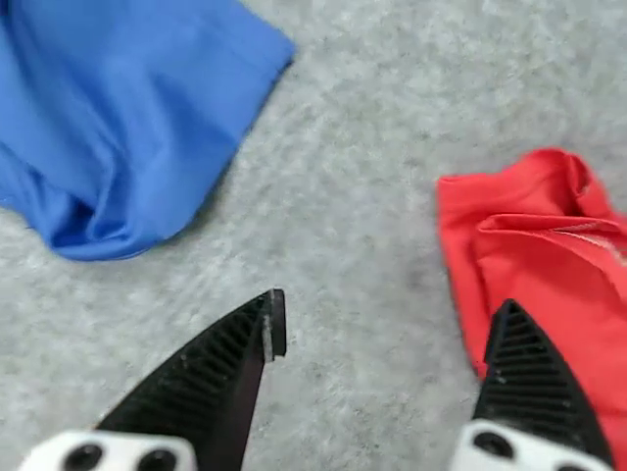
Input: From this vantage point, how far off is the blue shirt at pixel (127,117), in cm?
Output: 19.9 cm.
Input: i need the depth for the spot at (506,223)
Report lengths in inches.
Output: 8.3 in.
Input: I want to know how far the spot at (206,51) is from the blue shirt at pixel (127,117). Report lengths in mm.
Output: 46 mm.
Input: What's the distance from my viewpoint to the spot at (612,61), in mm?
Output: 216 mm.
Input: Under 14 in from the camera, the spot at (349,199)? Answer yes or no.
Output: Yes.
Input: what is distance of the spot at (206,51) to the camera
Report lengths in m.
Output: 0.201 m.
